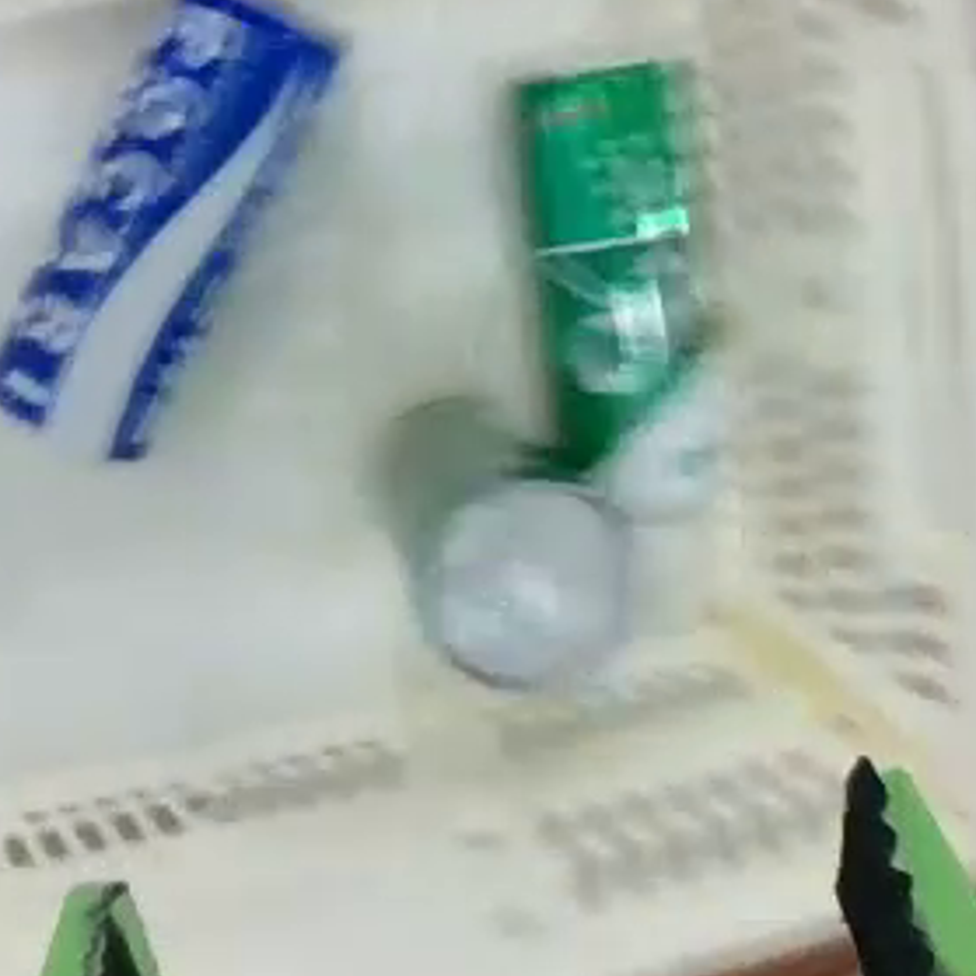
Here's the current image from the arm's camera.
open gripper how much for the blue can at x=159, y=218?
Around 48 mm.
how long is the blue can at x=159, y=218 actually, not in the image
Around 130 mm.
Could you check which is nearer to the camera, the green can at x=596, y=236 or the basket at x=865, y=92?
The basket.
Now find how far the blue can at x=159, y=218 is from the basket at x=865, y=92.
Around 179 mm.
